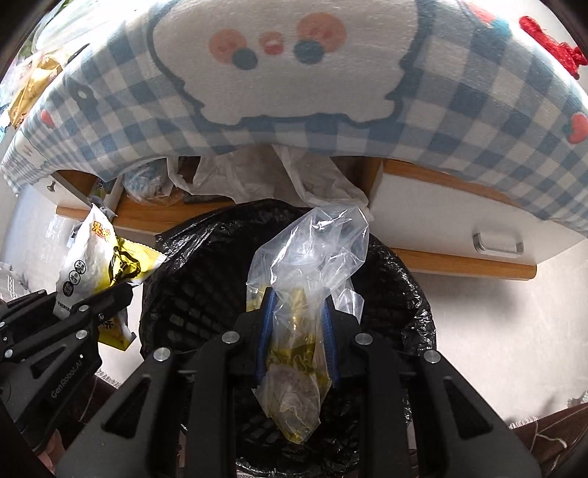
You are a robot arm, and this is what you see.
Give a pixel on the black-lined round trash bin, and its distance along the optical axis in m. (x=205, y=294), 0.256 m
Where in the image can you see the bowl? Not in frame
